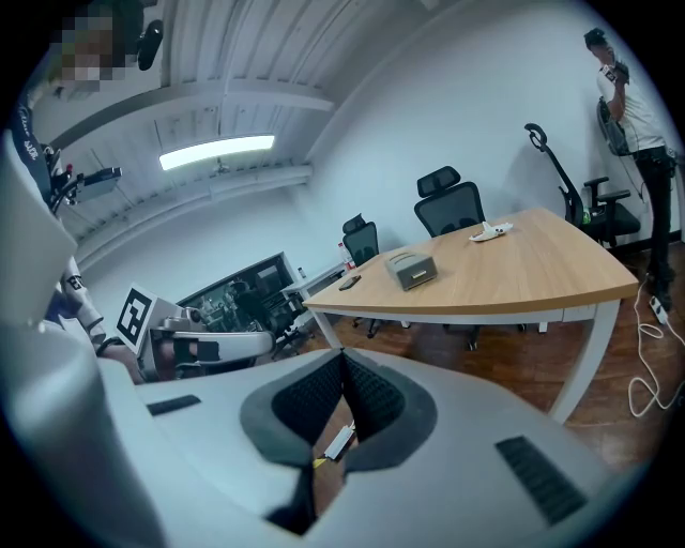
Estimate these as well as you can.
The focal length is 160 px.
Which sits closer to the camera, the surface at (340,209) or the box near (412,271), in this frame?
The box near (412,271).
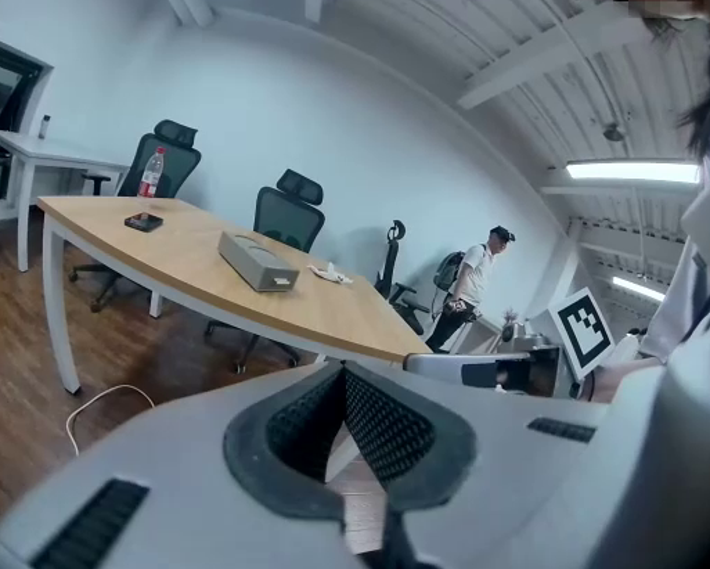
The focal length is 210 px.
Which sits closer to the camera, the box near (259,259) or the standing person near (475,292), in this frame?
The box.
